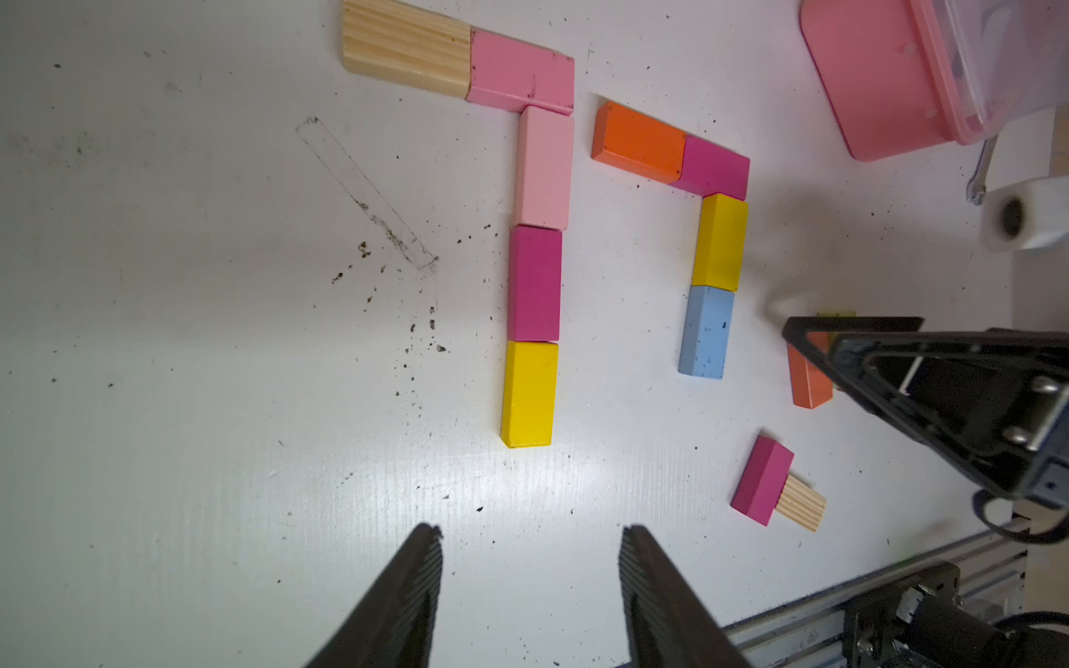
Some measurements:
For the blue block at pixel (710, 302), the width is 32 mm.
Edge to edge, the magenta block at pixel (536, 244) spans 30 mm.
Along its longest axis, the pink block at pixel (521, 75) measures 58 mm.
